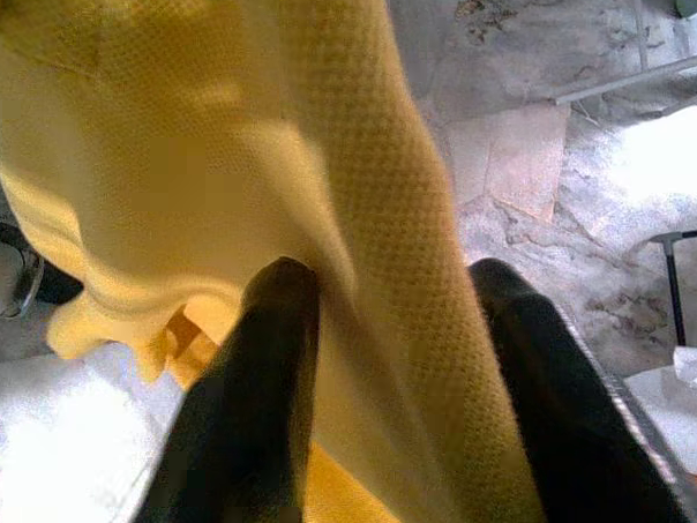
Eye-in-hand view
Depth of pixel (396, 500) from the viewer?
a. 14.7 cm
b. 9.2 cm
b.
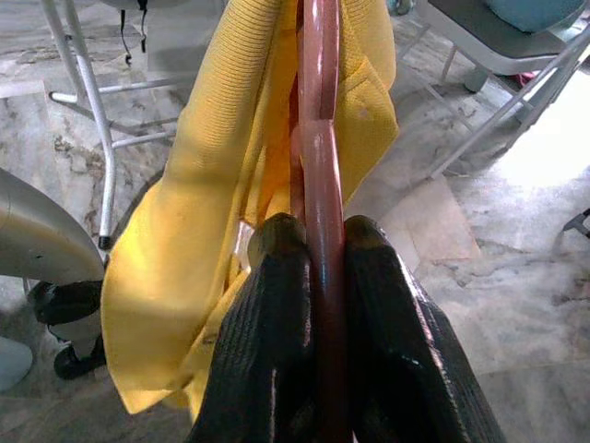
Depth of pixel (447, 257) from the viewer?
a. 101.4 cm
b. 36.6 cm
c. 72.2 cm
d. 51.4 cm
a.
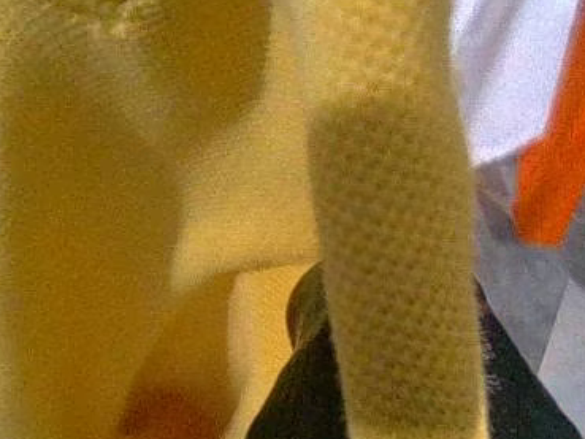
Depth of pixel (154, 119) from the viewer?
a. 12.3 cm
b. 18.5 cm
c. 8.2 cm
c.
